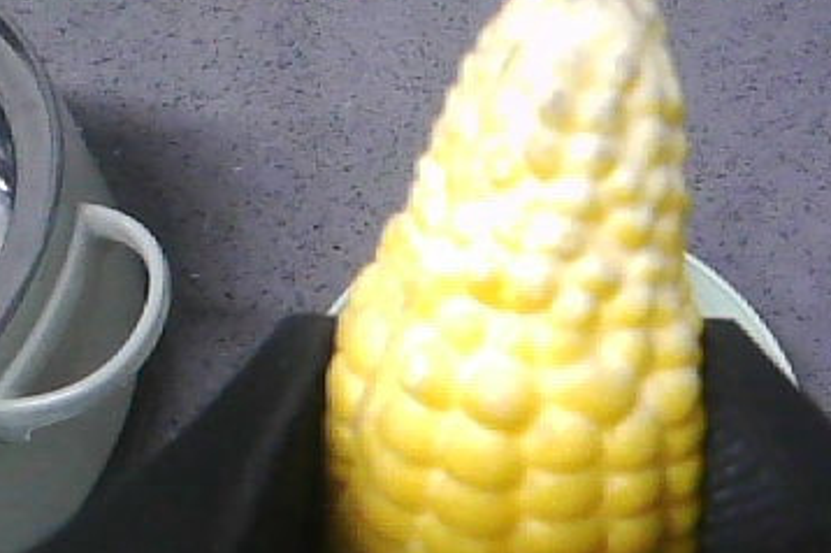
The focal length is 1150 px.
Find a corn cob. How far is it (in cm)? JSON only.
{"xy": [511, 428], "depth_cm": 9.5}
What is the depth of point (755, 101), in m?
0.568
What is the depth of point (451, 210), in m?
0.104
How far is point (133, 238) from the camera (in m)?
0.364
